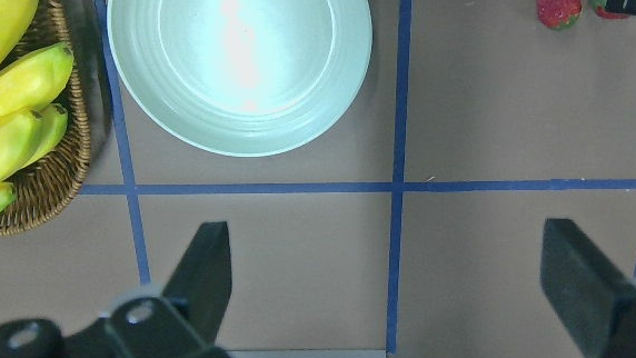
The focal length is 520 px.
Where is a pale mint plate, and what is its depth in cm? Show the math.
Location: (239, 17)
Endpoints: (108, 26), (370, 26)
Size in pixels = 370 − 108 = 262 px
Actual size ≈ 19.6 cm
Depth = focal length × actual size ÷ size in pixels = 520 × 19.6 ÷ 262 = 38.9 cm
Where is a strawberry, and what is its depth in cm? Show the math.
Location: (557, 2)
Endpoints: (537, 6), (580, 6)
Size in pixels = 580 − 537 = 43 px
Actual size ≈ 3.0 cm
Depth = focal length × actual size ÷ size in pixels = 520 × 3.0 ÷ 43 = 36.3 cm
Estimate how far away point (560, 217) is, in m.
0.482
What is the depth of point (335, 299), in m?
0.512
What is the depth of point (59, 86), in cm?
36.9
